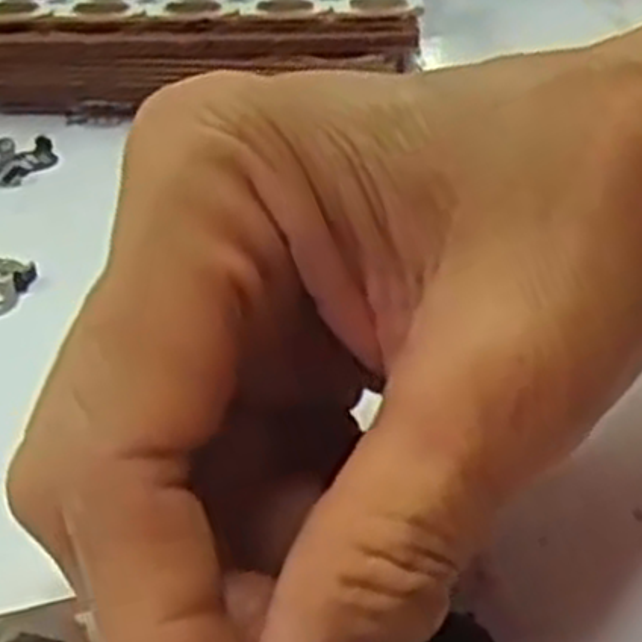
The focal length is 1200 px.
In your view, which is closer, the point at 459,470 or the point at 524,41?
the point at 459,470

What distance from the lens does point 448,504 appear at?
0.523ft

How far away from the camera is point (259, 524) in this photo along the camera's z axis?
19.1 centimetres

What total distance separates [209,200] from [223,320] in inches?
0.64

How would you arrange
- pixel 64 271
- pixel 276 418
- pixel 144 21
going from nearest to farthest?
pixel 276 418 → pixel 64 271 → pixel 144 21

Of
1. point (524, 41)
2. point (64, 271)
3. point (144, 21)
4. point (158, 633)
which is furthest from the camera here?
point (524, 41)

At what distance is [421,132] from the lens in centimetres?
17.0

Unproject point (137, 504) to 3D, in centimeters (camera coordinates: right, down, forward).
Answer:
(-2.4, 2.4, 15.8)

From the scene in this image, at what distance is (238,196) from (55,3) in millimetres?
257

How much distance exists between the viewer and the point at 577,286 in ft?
0.540

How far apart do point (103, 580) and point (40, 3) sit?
0.278m

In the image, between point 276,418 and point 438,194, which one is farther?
point 276,418

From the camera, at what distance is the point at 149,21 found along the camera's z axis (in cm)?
37.6

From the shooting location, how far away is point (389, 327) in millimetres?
170

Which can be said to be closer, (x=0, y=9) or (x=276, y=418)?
(x=276, y=418)

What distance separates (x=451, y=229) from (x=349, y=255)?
1.5 cm

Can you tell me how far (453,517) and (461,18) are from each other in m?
0.365

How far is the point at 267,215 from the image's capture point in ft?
0.535

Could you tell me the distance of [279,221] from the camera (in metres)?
0.164

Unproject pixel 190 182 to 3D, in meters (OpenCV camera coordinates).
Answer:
(-0.018, -0.019, 0.161)

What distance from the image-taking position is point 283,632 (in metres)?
0.161

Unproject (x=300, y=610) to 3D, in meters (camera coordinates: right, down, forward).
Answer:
(-0.003, 0.038, 0.161)
